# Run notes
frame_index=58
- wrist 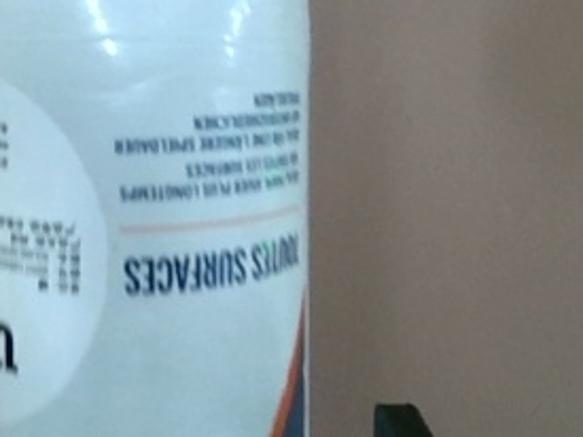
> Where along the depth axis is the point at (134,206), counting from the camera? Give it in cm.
14.0 cm
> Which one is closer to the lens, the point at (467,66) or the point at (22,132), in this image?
the point at (22,132)
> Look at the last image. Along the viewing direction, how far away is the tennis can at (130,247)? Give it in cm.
14.1 cm
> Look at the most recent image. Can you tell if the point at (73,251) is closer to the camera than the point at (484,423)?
yes
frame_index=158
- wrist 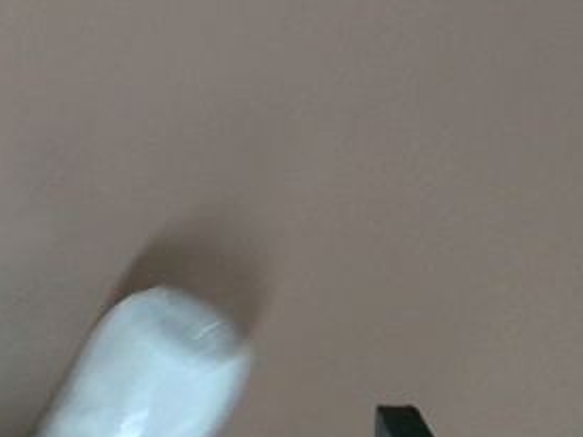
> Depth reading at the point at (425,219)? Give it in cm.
45.5 cm
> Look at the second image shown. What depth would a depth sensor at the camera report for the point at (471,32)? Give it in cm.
42.2 cm
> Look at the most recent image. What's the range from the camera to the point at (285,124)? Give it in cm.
42.6 cm
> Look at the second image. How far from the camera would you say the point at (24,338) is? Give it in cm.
44.7 cm
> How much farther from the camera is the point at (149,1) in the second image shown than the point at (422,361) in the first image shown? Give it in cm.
15.2 cm
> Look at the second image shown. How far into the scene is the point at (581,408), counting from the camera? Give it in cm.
50.9 cm
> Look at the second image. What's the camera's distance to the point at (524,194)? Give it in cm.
45.8 cm
